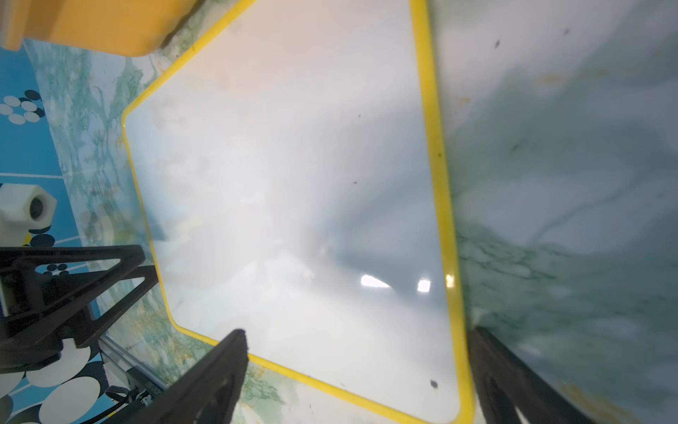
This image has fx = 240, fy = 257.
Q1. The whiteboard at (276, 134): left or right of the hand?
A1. Left.

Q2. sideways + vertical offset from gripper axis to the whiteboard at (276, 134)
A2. 42 millimeters to the left and 63 millimeters up.

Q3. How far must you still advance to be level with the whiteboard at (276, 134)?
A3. 74 millimeters.

